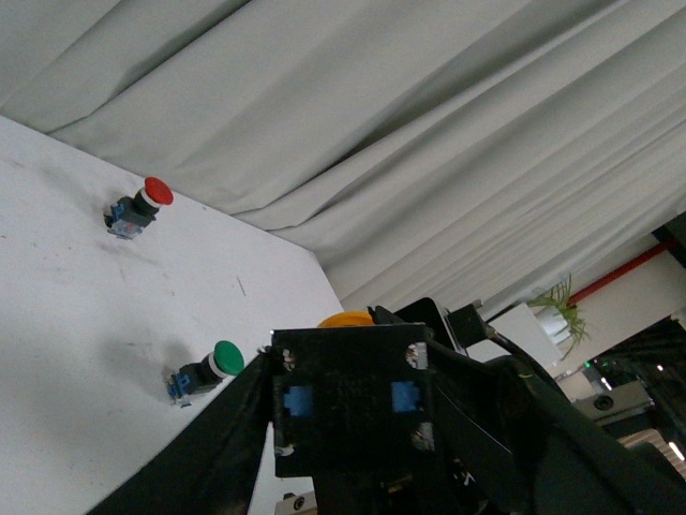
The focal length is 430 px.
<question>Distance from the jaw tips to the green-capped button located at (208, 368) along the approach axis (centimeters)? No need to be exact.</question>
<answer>~23 centimeters</answer>
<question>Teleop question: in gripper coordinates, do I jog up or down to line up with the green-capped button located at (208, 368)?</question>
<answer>down</answer>
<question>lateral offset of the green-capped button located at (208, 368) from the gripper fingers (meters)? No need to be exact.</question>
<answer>left: 0.14 meters</answer>
